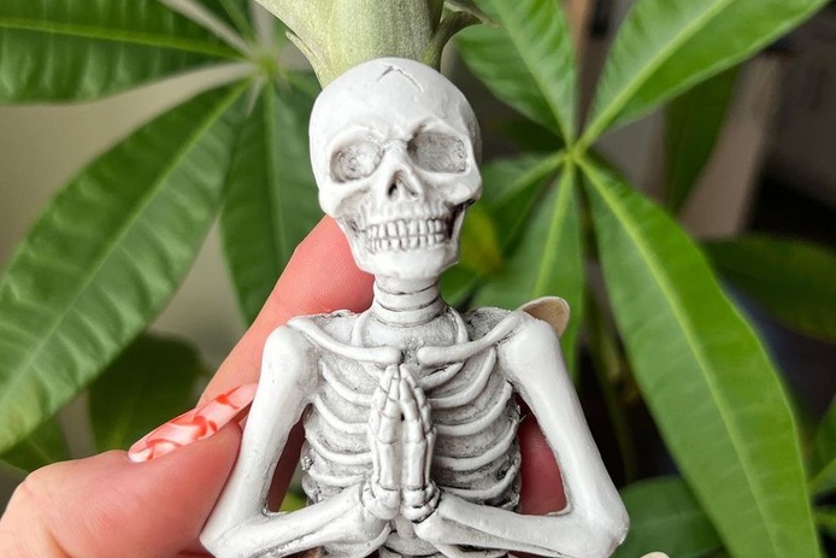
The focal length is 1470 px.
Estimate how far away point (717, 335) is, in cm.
27.5
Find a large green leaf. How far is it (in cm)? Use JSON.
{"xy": [712, 399], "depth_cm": 27.3}
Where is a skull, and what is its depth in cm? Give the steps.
Pixel: (395, 164)
Endpoints: (378, 60), (414, 280)
Span in pixels = sqrt((414 - 378)**2 + (280 - 60)**2) = 223 px
Real span ~ 3.3 cm
Distance from the camera = focal length * real span / span in pixels = 1470 * 3.3 / 223 = 21.8 cm
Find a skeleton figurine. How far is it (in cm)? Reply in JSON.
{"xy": [416, 517], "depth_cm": 22.3}
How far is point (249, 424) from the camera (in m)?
0.235
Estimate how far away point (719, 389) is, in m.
0.273
